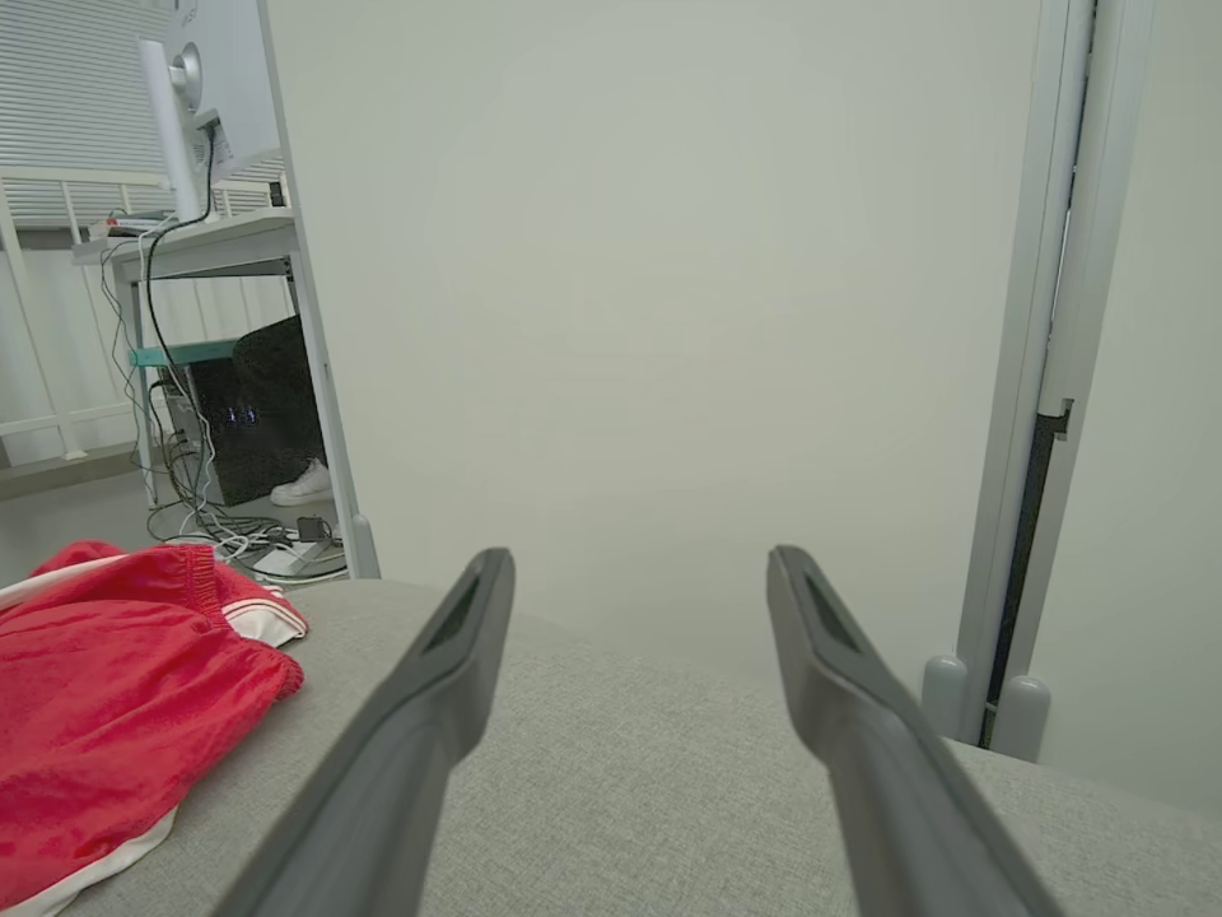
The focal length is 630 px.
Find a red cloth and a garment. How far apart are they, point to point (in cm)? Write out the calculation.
Red cloth: pixel (59, 721), depth ≈ 30.3 cm
Garment: pixel (267, 354), depth ≈ 182.8 cm
Offset across the image ≈ 95.2 cm
Depth offset = 182.8 - 30.3 = 152.5 cm
Distance = √(offset across the image² + depth offset²) = √(95.2² + 152.5²) = 179.8 cm
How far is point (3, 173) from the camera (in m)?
2.139
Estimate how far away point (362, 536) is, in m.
1.130
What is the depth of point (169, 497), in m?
2.092
